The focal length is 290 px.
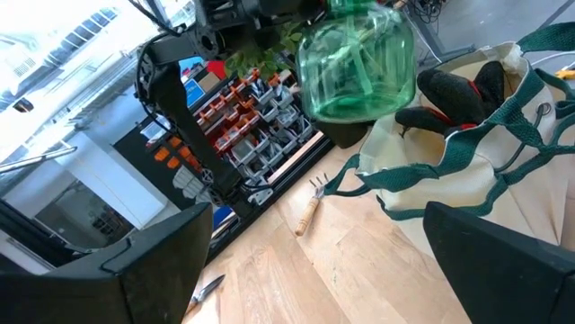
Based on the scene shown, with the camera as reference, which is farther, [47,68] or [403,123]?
[47,68]

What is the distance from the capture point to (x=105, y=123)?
4.321 metres

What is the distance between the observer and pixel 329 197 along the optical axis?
58.0cm

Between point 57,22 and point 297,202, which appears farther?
point 57,22

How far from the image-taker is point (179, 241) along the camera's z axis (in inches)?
3.19

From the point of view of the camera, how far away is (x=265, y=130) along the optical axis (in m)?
2.426

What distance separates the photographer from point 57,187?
4.288 metres

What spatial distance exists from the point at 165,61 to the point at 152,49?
30 millimetres

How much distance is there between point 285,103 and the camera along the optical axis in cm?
235.6

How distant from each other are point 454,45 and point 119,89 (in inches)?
171.85

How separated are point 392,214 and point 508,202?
79 millimetres

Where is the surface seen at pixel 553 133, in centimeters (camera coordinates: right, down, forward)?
(18.8, -2.1, 20.5)

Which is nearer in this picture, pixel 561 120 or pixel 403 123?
pixel 561 120

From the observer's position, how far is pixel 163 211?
475.6 cm

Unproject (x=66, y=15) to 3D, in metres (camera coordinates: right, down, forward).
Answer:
(-2.486, -1.651, 3.216)

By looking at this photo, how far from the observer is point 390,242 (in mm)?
379

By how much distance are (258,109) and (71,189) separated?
3.757m

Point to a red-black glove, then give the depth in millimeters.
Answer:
(458, 90), 270 millimeters
